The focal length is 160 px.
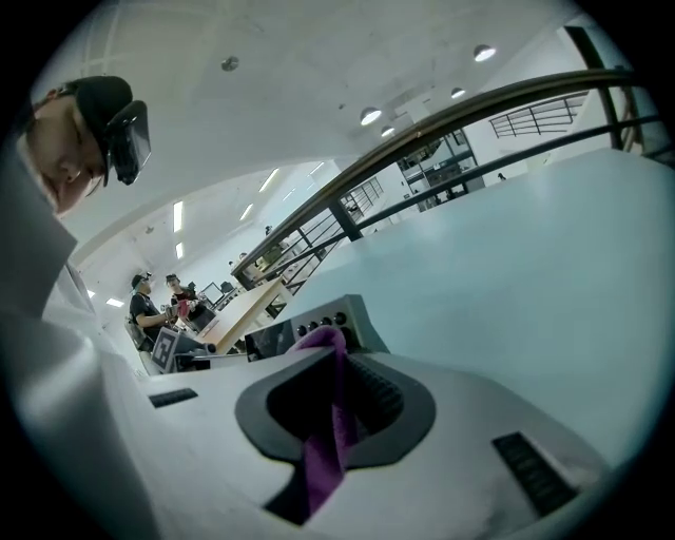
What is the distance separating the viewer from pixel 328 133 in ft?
11.137

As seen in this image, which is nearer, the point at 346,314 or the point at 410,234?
the point at 346,314

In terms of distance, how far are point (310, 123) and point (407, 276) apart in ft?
13.716

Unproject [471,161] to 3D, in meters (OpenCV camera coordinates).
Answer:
(5.230, -4.115, 4.480)

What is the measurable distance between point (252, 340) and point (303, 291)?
373mm

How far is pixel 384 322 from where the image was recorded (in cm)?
22.0

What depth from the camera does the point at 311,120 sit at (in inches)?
110.53

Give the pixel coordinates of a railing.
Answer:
(475,116)

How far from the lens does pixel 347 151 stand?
14.433ft

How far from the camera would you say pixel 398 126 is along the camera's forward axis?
425.7 cm

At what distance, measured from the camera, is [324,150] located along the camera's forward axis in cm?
351.4

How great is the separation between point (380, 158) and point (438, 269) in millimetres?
469

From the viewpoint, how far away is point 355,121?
12.646 ft

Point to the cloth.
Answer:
[328, 454]

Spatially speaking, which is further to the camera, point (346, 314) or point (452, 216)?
point (452, 216)

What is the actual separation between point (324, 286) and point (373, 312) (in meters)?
0.235

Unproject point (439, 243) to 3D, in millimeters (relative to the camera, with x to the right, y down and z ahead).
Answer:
(208, -48, 297)

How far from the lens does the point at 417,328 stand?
17.6cm

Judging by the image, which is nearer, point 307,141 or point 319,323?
point 319,323
